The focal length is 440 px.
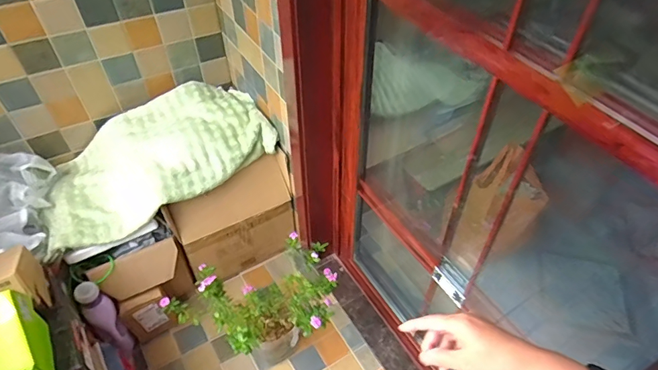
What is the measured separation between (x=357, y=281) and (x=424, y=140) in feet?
2.21

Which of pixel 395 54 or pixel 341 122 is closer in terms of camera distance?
pixel 341 122

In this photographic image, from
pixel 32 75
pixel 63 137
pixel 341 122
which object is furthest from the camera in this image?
pixel 63 137

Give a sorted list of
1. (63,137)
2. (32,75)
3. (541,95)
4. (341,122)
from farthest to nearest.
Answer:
1. (63,137)
2. (32,75)
3. (341,122)
4. (541,95)

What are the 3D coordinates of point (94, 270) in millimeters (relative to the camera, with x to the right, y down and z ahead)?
(-730, 272, 1436)

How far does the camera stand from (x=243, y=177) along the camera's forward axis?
1.59 meters

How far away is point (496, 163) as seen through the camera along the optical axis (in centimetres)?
164.2

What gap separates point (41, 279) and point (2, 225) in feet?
0.83

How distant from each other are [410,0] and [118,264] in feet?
3.95

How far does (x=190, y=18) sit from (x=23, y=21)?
0.47 metres

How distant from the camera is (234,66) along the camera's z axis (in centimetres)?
169.3

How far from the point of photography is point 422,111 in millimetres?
1792

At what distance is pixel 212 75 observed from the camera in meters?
1.76

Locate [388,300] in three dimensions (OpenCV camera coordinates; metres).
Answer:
(0.225, 0.435, 1.614)

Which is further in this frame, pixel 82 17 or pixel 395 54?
pixel 395 54

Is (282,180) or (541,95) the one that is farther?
(282,180)

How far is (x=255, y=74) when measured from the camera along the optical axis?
1.52 meters

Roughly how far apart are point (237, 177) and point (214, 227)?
188mm

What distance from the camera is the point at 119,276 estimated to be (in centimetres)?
148.5

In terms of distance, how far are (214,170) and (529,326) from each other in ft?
4.40

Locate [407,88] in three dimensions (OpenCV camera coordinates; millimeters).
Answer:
(331, -398, 1825)

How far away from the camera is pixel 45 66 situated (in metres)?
1.47

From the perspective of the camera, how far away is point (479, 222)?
149.0cm
